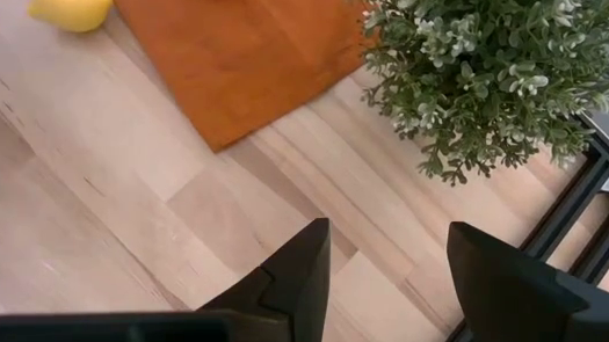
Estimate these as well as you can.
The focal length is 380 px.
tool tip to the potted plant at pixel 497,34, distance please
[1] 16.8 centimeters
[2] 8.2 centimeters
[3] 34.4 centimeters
[1] 16.8 centimeters
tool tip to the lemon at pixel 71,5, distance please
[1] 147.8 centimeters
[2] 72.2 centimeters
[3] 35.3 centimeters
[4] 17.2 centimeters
[3] 35.3 centimeters
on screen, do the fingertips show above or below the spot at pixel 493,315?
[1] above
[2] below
[1] above
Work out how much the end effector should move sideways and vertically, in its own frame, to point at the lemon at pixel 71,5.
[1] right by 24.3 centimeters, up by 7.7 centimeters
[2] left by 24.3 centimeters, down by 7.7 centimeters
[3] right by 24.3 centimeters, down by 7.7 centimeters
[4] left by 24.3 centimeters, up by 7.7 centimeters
[4] left by 24.3 centimeters, up by 7.7 centimeters
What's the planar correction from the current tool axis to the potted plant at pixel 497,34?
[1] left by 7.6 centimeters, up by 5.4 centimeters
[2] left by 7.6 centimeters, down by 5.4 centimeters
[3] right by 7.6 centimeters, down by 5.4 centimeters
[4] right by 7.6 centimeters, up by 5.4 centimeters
[4] right by 7.6 centimeters, up by 5.4 centimeters
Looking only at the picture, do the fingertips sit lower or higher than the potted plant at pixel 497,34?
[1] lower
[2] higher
[1] lower
